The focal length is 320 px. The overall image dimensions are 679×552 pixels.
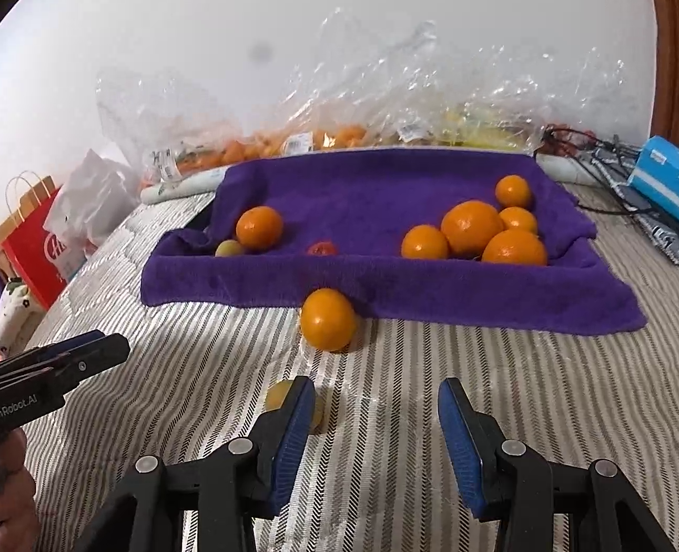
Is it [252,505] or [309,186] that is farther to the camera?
[309,186]

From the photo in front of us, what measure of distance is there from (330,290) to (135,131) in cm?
39.6

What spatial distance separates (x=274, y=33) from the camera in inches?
16.28

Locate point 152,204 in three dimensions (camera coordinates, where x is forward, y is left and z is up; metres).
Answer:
(0.479, 0.321, 0.125)

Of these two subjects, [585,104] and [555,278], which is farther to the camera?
[585,104]

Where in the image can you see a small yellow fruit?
(279, 394)

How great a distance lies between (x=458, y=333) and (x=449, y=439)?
3.85 inches

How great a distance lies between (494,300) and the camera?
0.170m

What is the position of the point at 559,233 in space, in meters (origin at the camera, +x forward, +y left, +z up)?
(0.194, -0.157, 0.034)

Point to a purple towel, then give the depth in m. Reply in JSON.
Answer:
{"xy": [369, 287], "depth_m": 0.191}

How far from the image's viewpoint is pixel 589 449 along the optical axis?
0.104 m

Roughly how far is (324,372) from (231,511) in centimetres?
12.5

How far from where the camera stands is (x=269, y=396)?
15.0cm

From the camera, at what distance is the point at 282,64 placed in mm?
445

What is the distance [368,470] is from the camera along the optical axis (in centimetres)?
12.7

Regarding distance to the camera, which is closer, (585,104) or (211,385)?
(211,385)

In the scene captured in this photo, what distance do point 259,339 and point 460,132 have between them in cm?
31.8

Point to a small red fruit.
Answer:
(321, 248)

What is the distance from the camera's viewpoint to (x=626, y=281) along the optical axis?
7.02 inches

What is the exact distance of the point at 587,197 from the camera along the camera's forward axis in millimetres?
282
